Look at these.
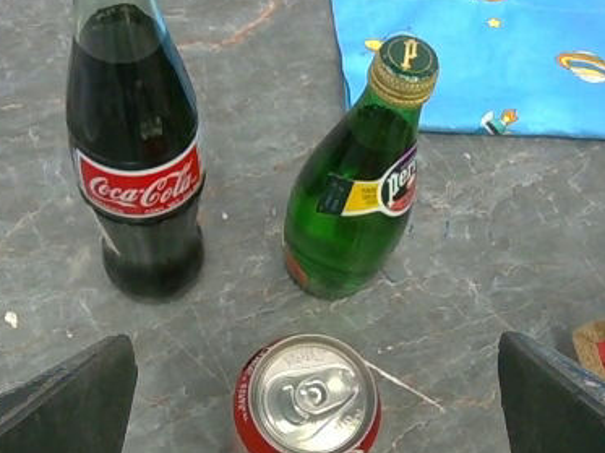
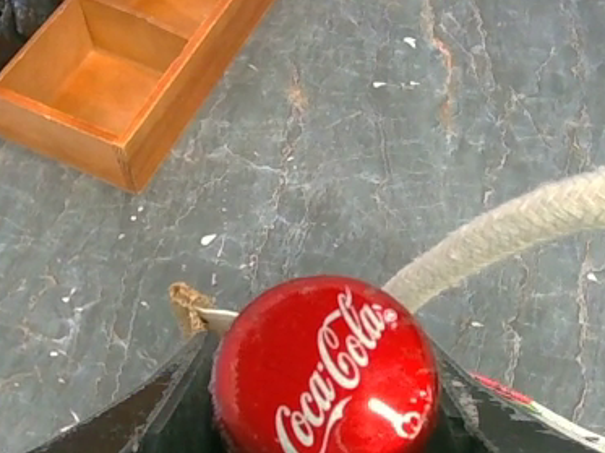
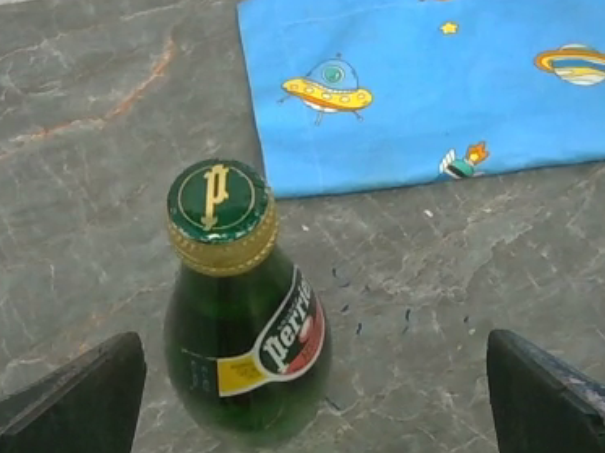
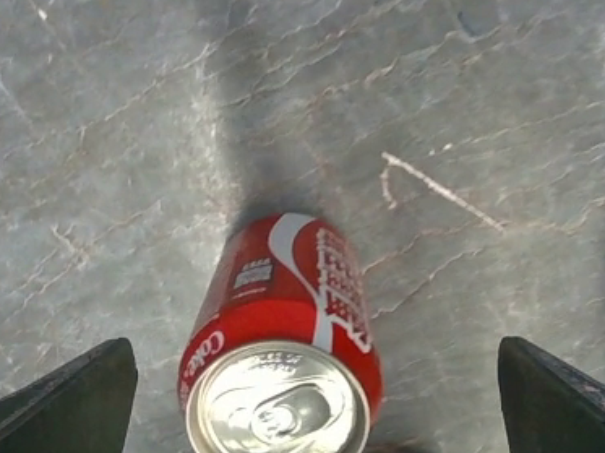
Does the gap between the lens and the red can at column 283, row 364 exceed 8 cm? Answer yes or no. yes
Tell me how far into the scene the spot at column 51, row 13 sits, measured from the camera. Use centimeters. That's 25.9 cm.
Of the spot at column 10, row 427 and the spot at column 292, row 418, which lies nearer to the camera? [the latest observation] The spot at column 10, row 427, I think.
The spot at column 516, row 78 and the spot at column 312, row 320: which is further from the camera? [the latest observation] The spot at column 516, row 78 is the farther one.
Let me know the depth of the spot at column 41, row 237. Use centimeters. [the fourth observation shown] Maybe 28.8 cm.
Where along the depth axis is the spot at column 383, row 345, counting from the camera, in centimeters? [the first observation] Estimated at 39.5 cm.
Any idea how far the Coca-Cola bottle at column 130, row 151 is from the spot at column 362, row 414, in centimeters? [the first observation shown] Just about 14.3 cm.
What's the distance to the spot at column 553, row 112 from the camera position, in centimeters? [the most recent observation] 26.8 cm.
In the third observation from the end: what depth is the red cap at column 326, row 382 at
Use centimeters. 10.0 cm, roughly.
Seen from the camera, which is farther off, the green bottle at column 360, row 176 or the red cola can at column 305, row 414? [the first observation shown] The green bottle is further away.
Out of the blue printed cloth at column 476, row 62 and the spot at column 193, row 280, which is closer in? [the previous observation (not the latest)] Should be the spot at column 193, row 280.
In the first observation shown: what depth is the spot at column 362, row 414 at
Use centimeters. The camera is 25.9 cm from the spot at column 362, row 414.
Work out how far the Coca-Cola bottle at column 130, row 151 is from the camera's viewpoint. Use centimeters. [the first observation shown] Around 25.7 cm.
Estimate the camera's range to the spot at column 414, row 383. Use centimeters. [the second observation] Roughly 10.5 cm.
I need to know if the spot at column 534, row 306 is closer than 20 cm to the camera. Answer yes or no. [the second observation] no
